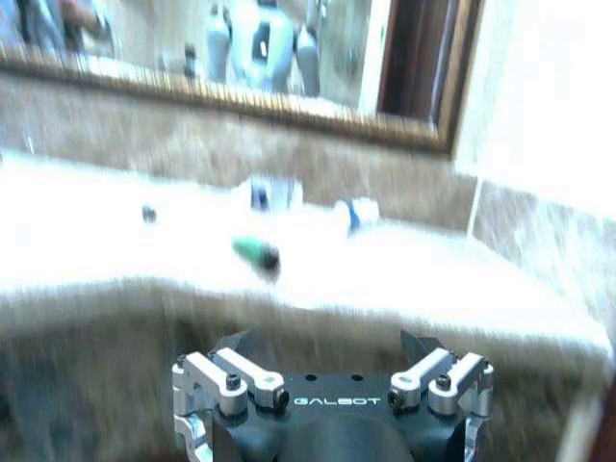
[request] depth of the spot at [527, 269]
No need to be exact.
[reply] 56 centimetres
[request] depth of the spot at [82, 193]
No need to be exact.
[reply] 56 centimetres
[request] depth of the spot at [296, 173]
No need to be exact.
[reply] 72 centimetres
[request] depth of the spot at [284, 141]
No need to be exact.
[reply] 71 centimetres
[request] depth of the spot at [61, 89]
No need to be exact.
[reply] 68 centimetres
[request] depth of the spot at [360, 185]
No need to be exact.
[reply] 73 centimetres
